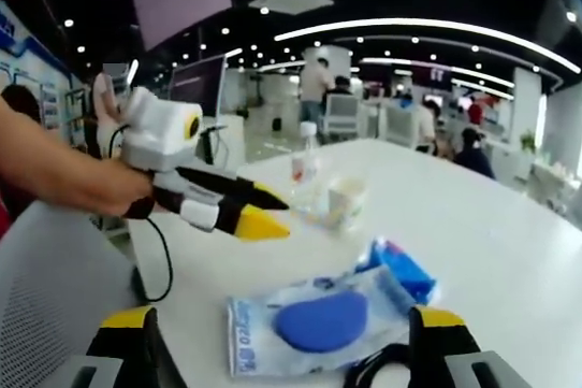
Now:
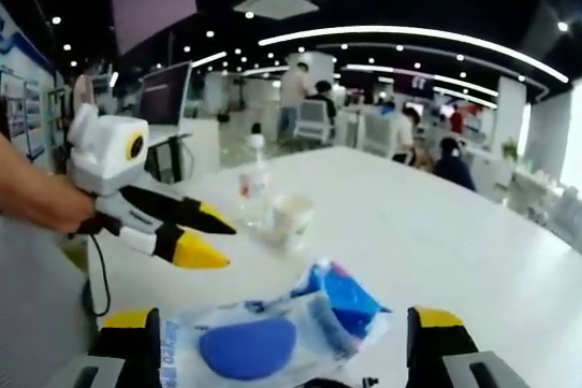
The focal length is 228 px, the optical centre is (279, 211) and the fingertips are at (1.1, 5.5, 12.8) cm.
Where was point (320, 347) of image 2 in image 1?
[391, 315]
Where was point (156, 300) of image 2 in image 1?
[219, 282]
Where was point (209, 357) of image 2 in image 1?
[287, 334]
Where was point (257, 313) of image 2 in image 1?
[326, 289]
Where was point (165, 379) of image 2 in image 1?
[244, 361]
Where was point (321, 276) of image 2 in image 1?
[380, 253]
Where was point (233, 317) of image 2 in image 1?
[304, 294]
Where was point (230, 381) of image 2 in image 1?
[311, 354]
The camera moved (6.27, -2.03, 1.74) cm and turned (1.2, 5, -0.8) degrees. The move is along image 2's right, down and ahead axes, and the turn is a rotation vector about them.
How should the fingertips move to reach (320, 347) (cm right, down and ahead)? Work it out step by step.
In image 1: (391, 315)
Lens distortion: too large to triangulate
Depth ≈ 20.8 cm
Right of the camera ≈ 4.4 cm
Down from the camera ≈ 14.4 cm
From the fingertips = (right, down, depth) − fingertips = (4.4, 14.4, 20.8) − (1.1, 5.5, 12.8) = (3.3, 8.9, 8.0) cm
Would closing now pinch that exact spot? no
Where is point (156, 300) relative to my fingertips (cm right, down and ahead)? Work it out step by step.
In image 1: (219, 282)
Lens distortion: too large to triangulate
Depth ≈ 27.4 cm
Right of the camera ≈ -17.6 cm
Down from the camera ≈ 12.7 cm
From the fingertips = (right, down, depth) − fingertips = (-17.6, 12.7, 27.4) − (1.1, 5.5, 12.8) = (-18.7, 7.2, 14.6) cm
Would closing now pinch that exact spot? no
